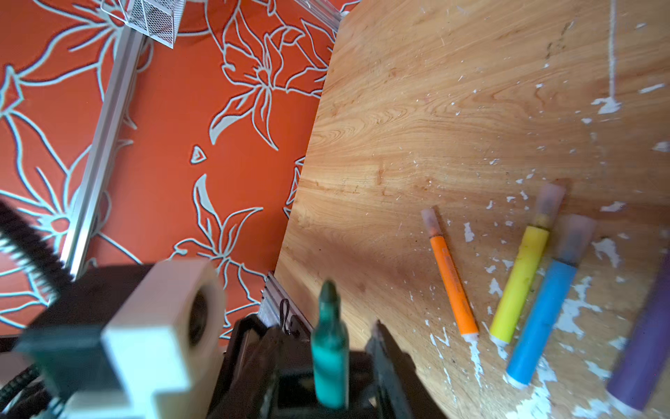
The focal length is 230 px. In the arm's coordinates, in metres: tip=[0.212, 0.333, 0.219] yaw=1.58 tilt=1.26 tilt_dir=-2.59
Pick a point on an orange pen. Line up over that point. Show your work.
Orange pen: at (464, 316)
Going straight down, the gripper lands at: (324, 336)
Offset right in the image ≈ -0.046 m, ignoring height (the point only appears right of the landing spot because of the viewpoint)
Offset up in the image ≈ 0.014 m
Image right, in the arm's axes = (cos(yaw), sin(yaw)) = (cos(1.58), sin(1.58)) = (-0.009, 1.000)
Image up, in the arm's axes = (-sin(yaw), cos(yaw)) = (-1.000, -0.009)
Move = offset right * image right + offset up * image up = -0.046 * (-0.009, 1.000) + 0.014 * (-1.000, -0.009) = (-0.014, -0.046) m
Target = tip + move = (0.212, 0.333) + (-0.014, -0.046) = (0.198, 0.287) m
Distance to move = sqrt((-0.014)^2 + (-0.046)^2) = 0.048 m
Lined up already (within 0.02 m)? 0.048 >= 0.02, so no
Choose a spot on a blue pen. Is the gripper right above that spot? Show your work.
Blue pen: at (580, 226)
Going straight down, the gripper lands at: (324, 336)
Offset right in the image ≈ 0.057 m
Offset up in the image ≈ 0.066 m
Image right, in the arm's axes = (cos(yaw), sin(yaw)) = (cos(1.58), sin(1.58)) = (-0.009, 1.000)
Image up, in the arm's axes = (-sin(yaw), cos(yaw)) = (-1.000, -0.009)
Move = offset right * image right + offset up * image up = 0.057 * (-0.009, 1.000) + 0.066 * (-1.000, -0.009) = (-0.067, 0.056) m
Target = tip + move = (0.212, 0.333) + (-0.067, 0.056) = (0.145, 0.389) m
Distance to move = sqrt((-0.067)^2 + 0.056^2) = 0.087 m
Lined up (within 0.02 m)? 0.087 >= 0.02, so no
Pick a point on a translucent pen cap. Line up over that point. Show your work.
Translucent pen cap: at (548, 204)
Going straight down, the gripper lands at: (324, 336)
Offset right in the image ≈ 0.045 m
Offset up in the image ≈ 0.090 m
Image right, in the arm's axes = (cos(yaw), sin(yaw)) = (cos(1.58), sin(1.58)) = (-0.009, 1.000)
Image up, in the arm's axes = (-sin(yaw), cos(yaw)) = (-1.000, -0.009)
Move = offset right * image right + offset up * image up = 0.045 * (-0.009, 1.000) + 0.090 * (-1.000, -0.009) = (-0.090, 0.044) m
Target = tip + move = (0.212, 0.333) + (-0.090, 0.044) = (0.122, 0.377) m
Distance to move = sqrt((-0.090)^2 + 0.044^2) = 0.100 m
Lined up already (within 0.02 m)? 0.100 >= 0.02, so no
